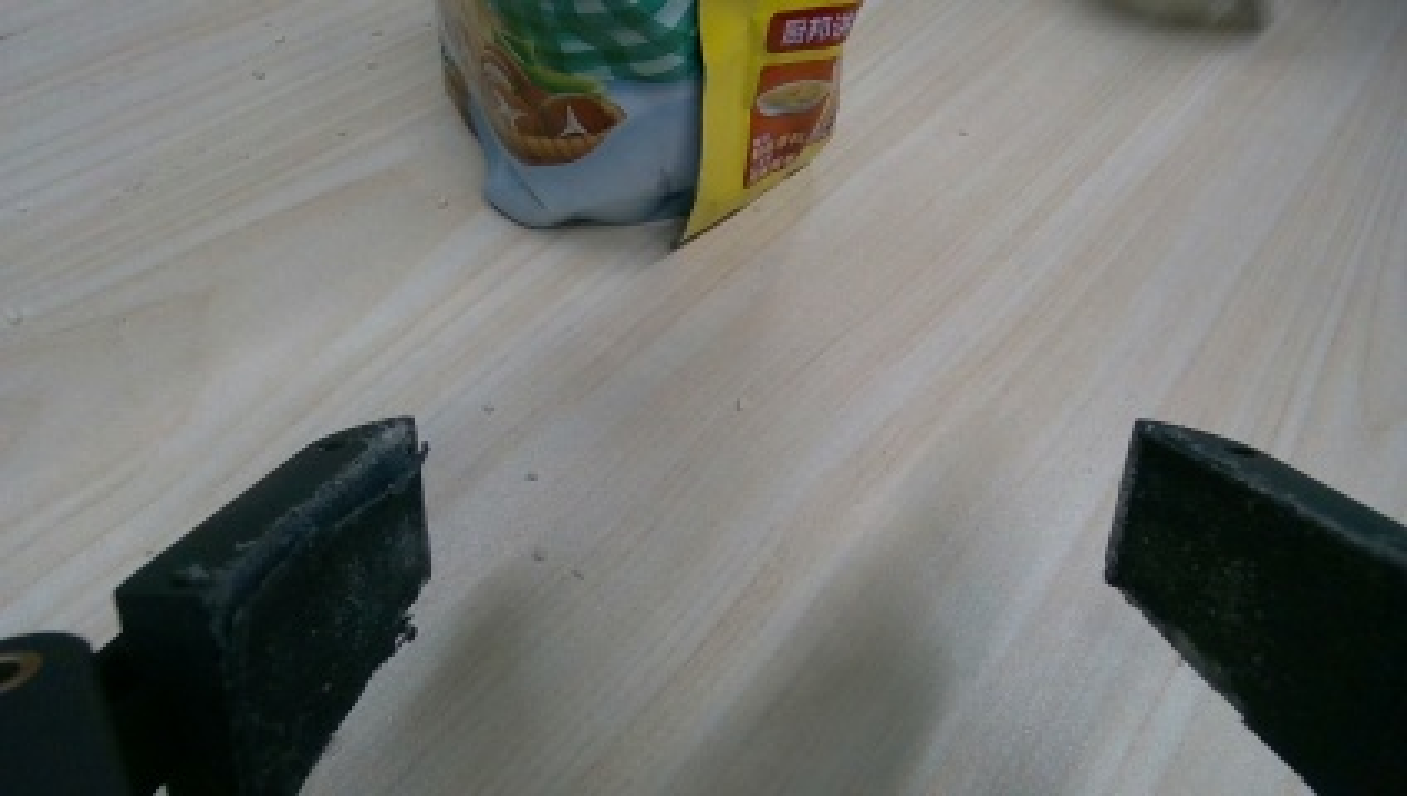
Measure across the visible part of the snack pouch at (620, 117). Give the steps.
Physical size ≈ 7.6 cm
Opposite edges: (466, 117), (831, 117)
Apparent size = 831 - 466 = 365 px
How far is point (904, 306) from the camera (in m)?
0.15
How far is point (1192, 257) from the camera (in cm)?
16.8
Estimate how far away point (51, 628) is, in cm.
10.4
